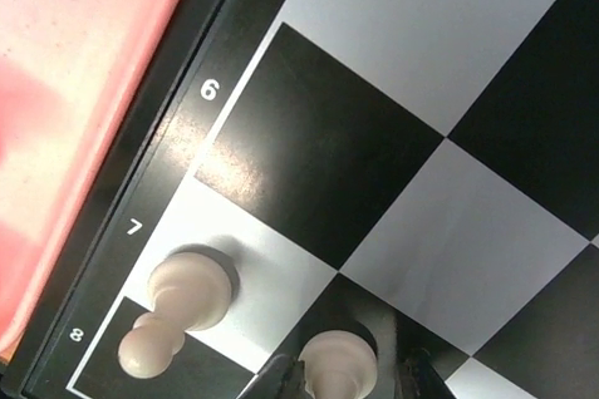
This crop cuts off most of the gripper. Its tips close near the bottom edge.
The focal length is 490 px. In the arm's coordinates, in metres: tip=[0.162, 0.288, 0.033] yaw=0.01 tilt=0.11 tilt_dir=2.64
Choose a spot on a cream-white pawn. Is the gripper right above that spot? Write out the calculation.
Cream-white pawn: pixel (340, 361)
Spot straight below the gripper: (354, 384)
Gap right in the picture: about -0.002 m
Gap up in the picture: about 0.007 m
Picture right, in the arm's axes = (cos(yaw), sin(yaw)) = (cos(0.01), sin(0.01)) = (1.000, 0.010)
Picture up, in the arm's axes = (-sin(yaw), cos(yaw)) = (-0.010, 1.000)
Move = gap right * picture right + gap up * picture up = -0.002 * (1.000, 0.010) + 0.007 * (-0.010, 1.000) = (-0.002, 0.007) m
Target = tip + move = (0.162, 0.288) + (-0.002, 0.007) = (0.160, 0.295) m
Distance to move = sqrt((-0.002)^2 + 0.007^2) = 0.007 m
Lined up (within 0.02 m)? 0.007 < 0.02, so yes
